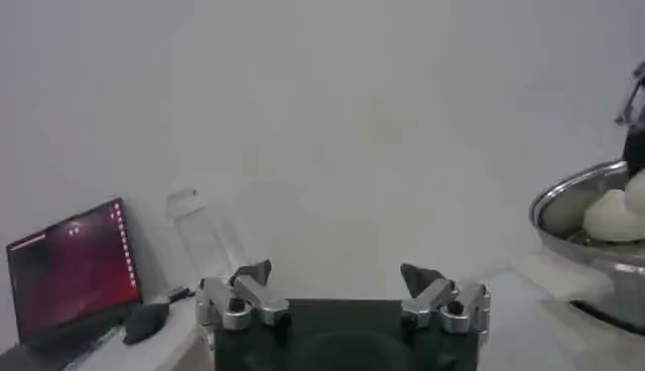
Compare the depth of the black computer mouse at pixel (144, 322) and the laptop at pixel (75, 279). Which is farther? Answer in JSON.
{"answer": "laptop"}

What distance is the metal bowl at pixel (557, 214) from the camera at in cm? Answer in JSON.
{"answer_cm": 42.9}

